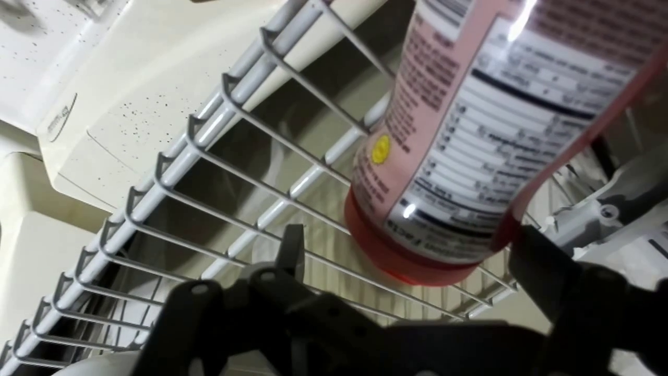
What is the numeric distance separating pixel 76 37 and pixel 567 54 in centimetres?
45.0

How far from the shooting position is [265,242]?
2.302 ft

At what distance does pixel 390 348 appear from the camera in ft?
0.25

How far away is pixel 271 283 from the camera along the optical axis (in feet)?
0.36

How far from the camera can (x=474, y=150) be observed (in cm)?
11.5

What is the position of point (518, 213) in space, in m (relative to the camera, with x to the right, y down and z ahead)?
(0.063, 0.008, 0.133)

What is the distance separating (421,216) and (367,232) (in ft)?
0.08

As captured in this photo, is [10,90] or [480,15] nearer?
[480,15]

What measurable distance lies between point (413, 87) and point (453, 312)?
28.2cm

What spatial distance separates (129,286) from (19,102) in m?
0.60

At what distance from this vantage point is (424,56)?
112 mm

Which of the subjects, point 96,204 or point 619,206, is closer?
point 619,206

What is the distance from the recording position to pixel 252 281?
0.11 meters

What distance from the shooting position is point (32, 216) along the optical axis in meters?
0.41

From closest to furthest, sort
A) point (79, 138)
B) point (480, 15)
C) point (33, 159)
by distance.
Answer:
point (480, 15) < point (79, 138) < point (33, 159)

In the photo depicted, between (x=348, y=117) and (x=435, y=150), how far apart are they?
2.23 inches

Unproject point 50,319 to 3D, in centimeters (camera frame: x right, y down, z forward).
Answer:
(-15.2, 6.8, 20.3)

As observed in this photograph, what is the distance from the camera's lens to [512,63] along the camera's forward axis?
9.8 cm

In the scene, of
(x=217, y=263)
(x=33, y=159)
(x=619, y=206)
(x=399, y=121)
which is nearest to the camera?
(x=399, y=121)

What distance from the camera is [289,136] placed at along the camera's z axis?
780 millimetres

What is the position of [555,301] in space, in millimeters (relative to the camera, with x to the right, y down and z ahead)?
(73, 37, 128)

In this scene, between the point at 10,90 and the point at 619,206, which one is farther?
the point at 10,90
